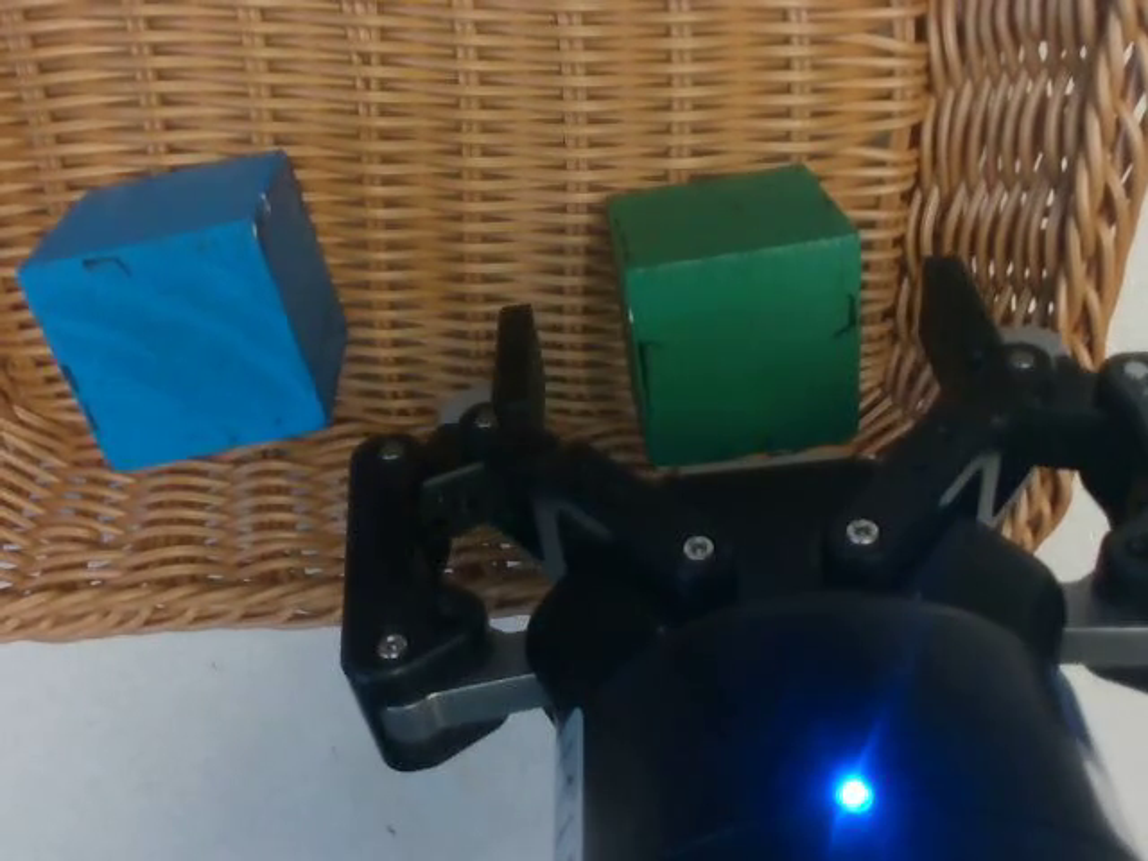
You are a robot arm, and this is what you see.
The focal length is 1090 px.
Operator: Sweeping the gripper from the image's left edge toward its right edge, which object does it meet first, the blue block at (178,305) or the green block at (736,305)?
Robot: The blue block
Operator: To get the blue block at (178,305) out of the picture by the longest sideways route, do I slide it left or right?
Robot: Right
